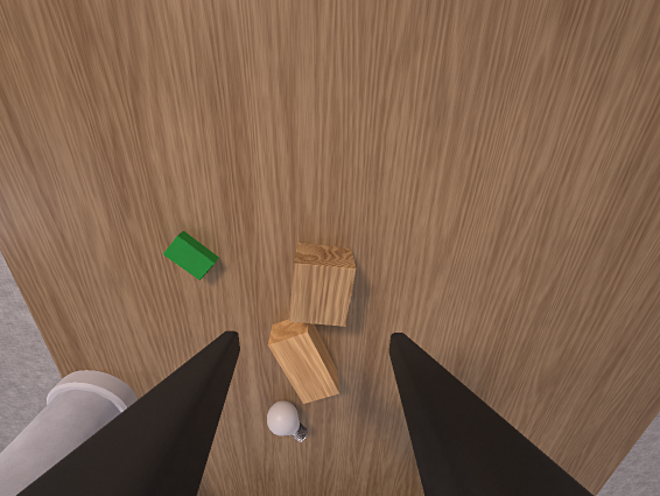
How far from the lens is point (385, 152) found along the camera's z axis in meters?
0.23

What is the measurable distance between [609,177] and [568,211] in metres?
0.04

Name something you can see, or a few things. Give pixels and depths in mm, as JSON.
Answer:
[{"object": "bulb", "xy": [286, 420], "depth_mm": 308}, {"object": "block", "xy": [304, 360], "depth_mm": 274}]

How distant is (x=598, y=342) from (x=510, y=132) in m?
0.26

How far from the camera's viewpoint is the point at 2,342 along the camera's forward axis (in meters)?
1.34

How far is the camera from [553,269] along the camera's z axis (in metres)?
0.28

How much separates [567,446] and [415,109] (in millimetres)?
484

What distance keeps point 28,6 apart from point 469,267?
38.7 cm

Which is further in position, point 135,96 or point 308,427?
point 308,427

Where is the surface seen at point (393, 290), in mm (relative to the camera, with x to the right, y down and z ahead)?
(62, 42, 284)

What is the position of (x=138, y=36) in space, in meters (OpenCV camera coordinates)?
(-0.132, -0.144, 0.198)

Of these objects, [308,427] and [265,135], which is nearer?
[265,135]

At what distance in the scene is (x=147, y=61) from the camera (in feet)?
0.67

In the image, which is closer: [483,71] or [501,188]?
[483,71]

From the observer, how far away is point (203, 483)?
0.40m

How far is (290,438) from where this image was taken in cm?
36.5

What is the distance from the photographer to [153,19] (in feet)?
0.64

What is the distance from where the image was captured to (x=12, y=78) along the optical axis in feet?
0.67
